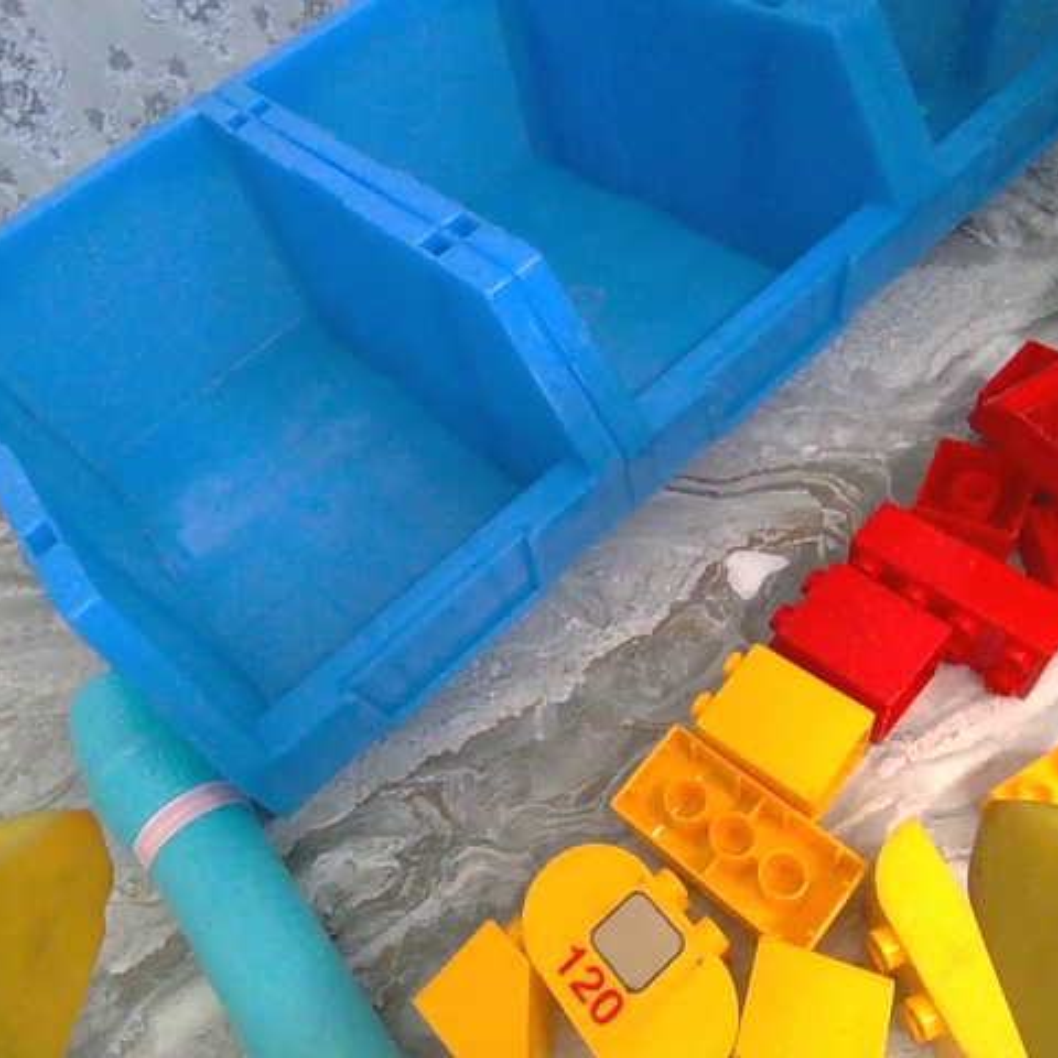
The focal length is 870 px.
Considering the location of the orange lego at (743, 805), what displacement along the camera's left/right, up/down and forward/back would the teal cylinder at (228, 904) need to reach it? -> 0.148 m right / 0.028 m up / 0.002 m forward.
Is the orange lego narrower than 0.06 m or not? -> Yes.
